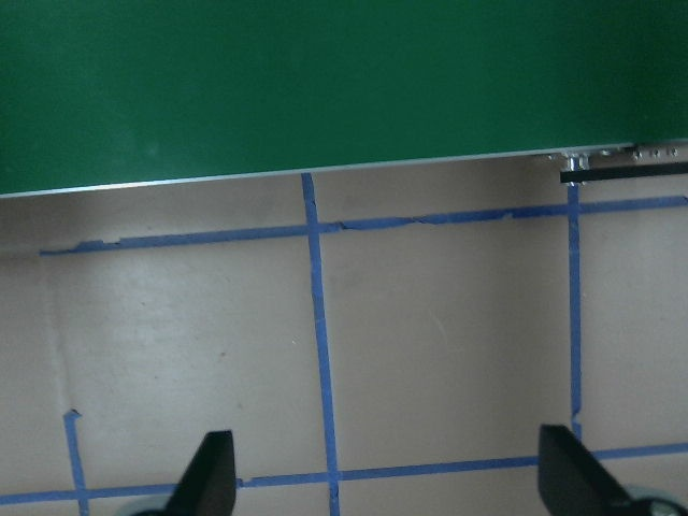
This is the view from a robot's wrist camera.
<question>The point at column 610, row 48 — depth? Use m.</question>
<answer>0.371</answer>
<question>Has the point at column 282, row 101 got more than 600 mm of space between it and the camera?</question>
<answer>no</answer>
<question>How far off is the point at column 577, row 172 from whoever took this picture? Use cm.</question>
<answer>41.6</answer>
